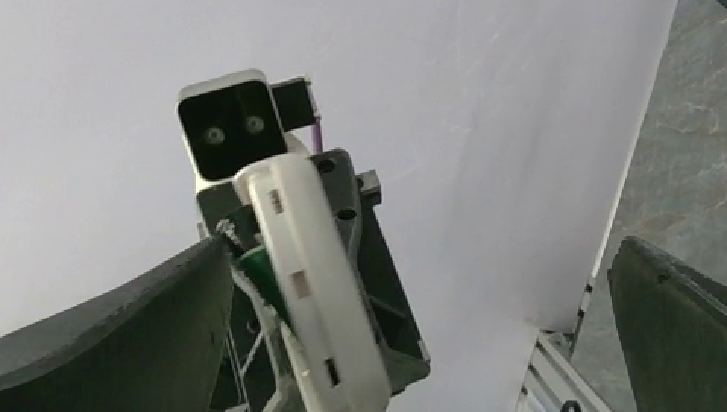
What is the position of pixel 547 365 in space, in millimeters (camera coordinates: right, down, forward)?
(211, 181, 739)

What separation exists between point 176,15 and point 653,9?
518mm

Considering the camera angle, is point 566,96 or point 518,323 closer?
point 566,96

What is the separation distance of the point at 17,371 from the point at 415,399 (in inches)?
29.02

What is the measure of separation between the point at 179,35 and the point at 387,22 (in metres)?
0.212

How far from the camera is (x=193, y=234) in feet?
2.357

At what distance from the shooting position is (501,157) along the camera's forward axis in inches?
28.66

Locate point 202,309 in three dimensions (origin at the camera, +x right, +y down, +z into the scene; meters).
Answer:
(-0.031, 0.020, 0.132)

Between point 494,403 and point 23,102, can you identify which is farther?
point 494,403

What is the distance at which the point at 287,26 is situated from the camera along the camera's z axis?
2.231 feet

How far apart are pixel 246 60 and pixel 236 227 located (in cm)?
46.0

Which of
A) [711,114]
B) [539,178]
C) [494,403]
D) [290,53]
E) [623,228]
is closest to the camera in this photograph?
[711,114]

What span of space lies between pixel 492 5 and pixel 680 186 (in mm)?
280

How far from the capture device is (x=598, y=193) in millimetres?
746

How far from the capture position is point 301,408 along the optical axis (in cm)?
21.5

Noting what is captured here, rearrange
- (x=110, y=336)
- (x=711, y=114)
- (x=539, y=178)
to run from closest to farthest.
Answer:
1. (x=110, y=336)
2. (x=711, y=114)
3. (x=539, y=178)

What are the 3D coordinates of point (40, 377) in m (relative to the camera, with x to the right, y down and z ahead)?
(-0.037, 0.020, 0.080)

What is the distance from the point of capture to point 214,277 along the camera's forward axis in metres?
0.140

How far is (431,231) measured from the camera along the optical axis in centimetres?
73.9

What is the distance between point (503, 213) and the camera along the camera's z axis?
74.2 cm

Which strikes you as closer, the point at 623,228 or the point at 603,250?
the point at 623,228

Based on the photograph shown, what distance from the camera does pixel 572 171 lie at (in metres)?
0.738

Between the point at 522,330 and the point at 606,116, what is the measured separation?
0.887ft
